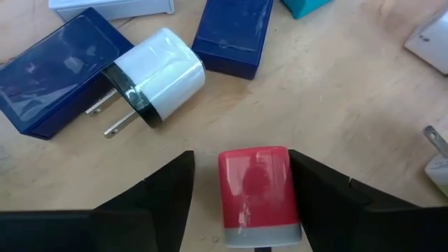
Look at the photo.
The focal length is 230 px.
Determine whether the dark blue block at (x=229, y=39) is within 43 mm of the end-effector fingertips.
no

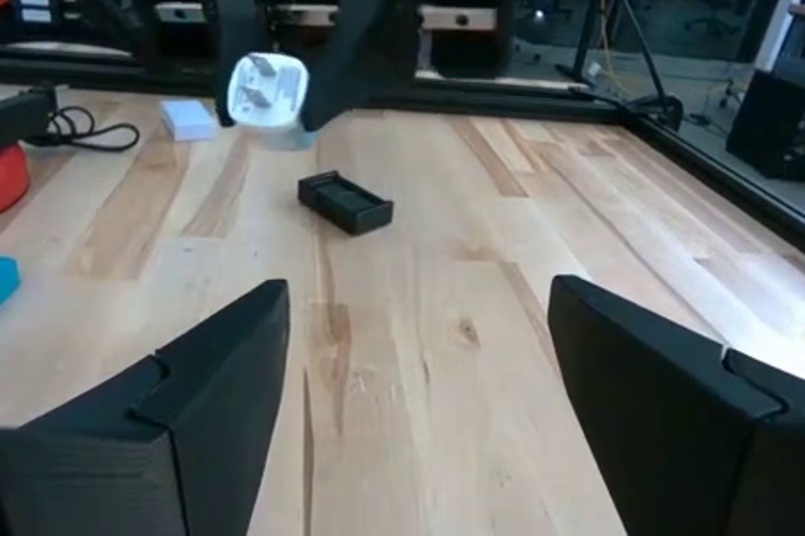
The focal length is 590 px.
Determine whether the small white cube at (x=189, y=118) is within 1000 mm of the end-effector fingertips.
yes

